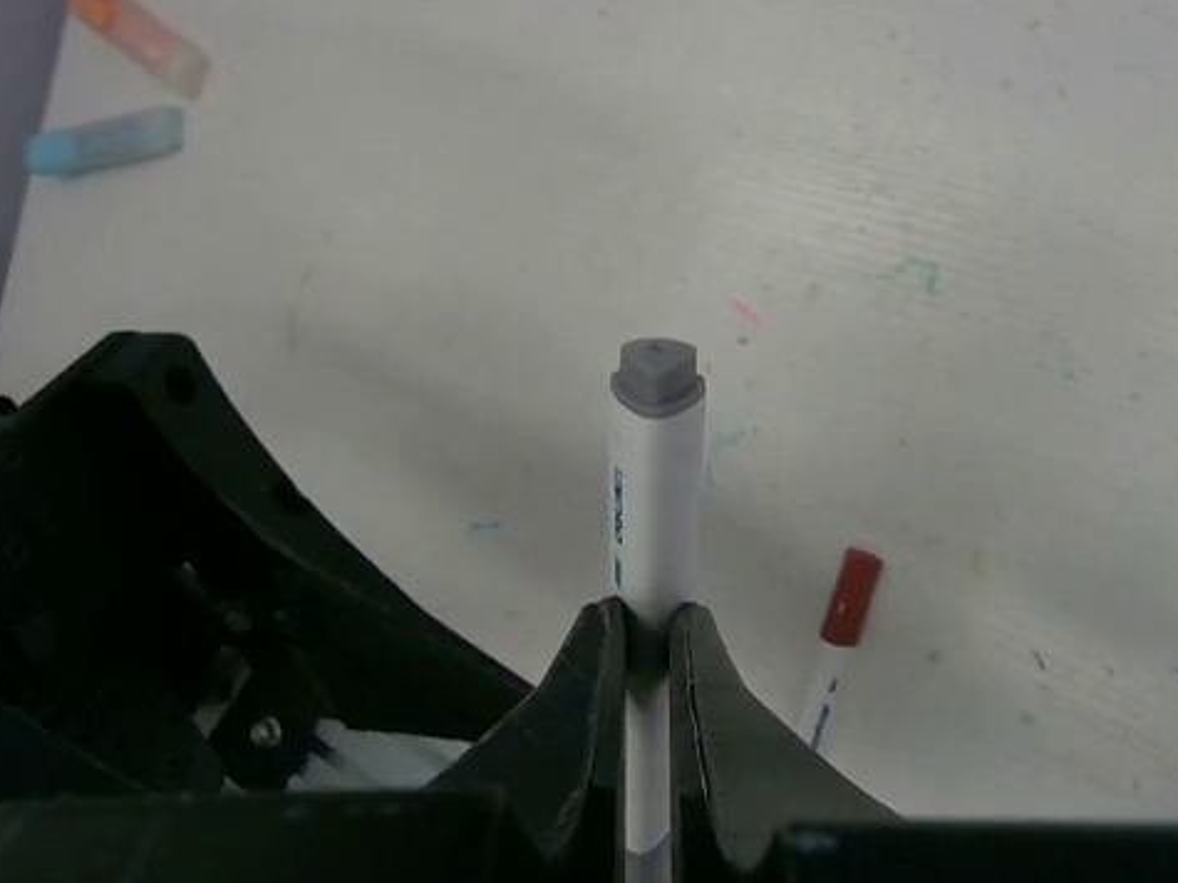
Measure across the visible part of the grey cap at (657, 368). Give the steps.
True size: about 1.1 cm
Opposite edges: (657, 338), (657, 417)
Size in the image = 417 - 338 = 79 px
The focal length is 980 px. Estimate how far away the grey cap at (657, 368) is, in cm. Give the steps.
Depth = focal length * true size / size in the image = 980 * 1.1 / 79 = 13.6 cm
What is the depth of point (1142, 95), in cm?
28.0
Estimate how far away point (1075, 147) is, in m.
0.29
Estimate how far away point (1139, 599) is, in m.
0.28
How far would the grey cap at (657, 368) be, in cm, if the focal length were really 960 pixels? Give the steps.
Depth = focal length * true size / size in the image = 960 * 1.1 / 79 = 13.4 cm
